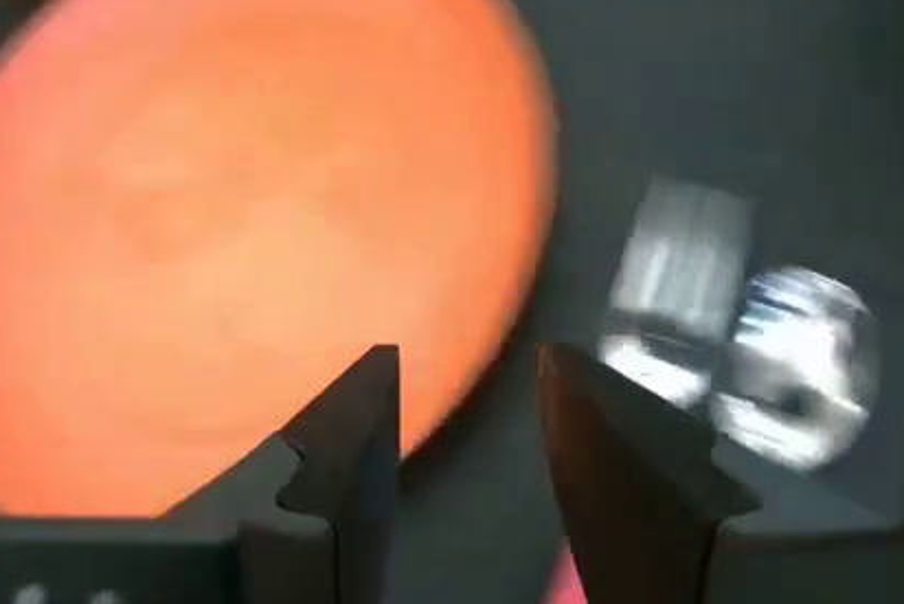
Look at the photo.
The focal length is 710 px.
- Left/right offset of the tray at (812, 16) with respect to the end effector?
- From here, 12.7 centimeters to the right.
- How far forward is the tray at (812, 16), measured from the fingertips along where the gripper points?
- Around 15.0 centimeters to go.
